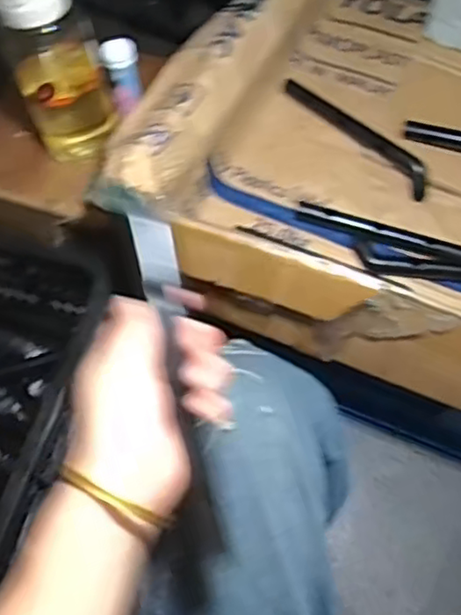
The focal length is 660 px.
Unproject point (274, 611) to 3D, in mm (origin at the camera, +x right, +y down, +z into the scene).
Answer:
(33, 221, 475)

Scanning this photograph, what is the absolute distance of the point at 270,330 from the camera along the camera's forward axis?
73.4 cm

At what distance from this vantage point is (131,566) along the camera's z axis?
14.55 inches

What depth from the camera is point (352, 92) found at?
0.879 m

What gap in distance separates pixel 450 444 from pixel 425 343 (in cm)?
28.5

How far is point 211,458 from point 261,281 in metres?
0.238

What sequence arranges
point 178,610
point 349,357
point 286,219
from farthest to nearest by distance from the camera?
point 286,219, point 349,357, point 178,610

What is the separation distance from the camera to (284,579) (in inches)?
18.78

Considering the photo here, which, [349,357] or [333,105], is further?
[333,105]

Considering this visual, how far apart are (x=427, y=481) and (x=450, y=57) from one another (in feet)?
1.866

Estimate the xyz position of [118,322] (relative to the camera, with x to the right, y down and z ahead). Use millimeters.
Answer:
(-68, 10, 419)

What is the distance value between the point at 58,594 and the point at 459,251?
0.582 m

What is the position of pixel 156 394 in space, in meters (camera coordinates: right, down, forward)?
(-0.043, 0.053, 0.402)

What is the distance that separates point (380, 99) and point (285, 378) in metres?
0.523

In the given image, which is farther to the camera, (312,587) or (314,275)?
(314,275)

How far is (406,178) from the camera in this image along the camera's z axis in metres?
0.804

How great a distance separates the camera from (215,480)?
463mm

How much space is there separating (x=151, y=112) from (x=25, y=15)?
151 millimetres

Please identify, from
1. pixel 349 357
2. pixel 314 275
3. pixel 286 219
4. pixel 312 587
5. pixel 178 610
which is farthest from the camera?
pixel 286 219

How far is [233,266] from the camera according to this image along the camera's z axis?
0.657 m

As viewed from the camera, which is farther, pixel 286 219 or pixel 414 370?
pixel 286 219

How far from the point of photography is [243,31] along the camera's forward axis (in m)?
0.744

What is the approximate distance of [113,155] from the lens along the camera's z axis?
27.76 inches
